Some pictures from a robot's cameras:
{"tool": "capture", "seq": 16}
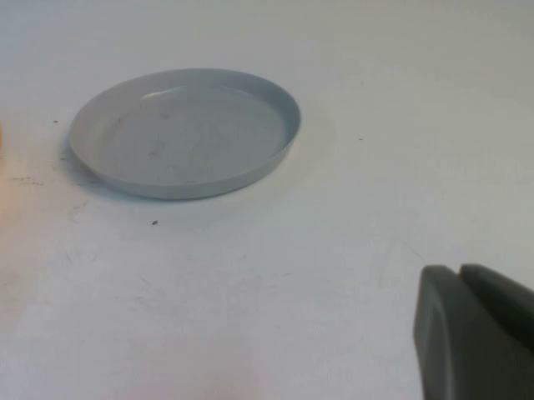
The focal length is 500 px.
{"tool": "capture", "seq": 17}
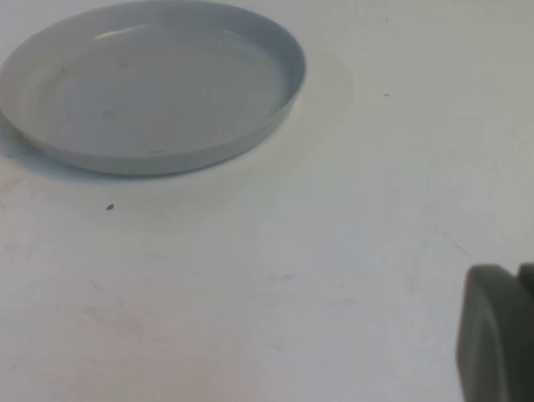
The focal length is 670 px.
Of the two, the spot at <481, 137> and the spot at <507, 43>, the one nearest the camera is the spot at <481, 137>.
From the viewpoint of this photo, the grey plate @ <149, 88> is 41.7 centimeters away.
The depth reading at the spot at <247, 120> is 39.2 centimeters.
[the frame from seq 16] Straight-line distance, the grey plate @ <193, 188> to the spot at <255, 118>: 12.1 centimeters.
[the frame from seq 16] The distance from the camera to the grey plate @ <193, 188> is 34.7 centimeters.
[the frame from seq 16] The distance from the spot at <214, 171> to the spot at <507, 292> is 29.6 centimeters.
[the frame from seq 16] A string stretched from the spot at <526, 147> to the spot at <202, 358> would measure 31.7 centimeters.
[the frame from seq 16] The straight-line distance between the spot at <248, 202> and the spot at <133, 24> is 36.5 centimeters.
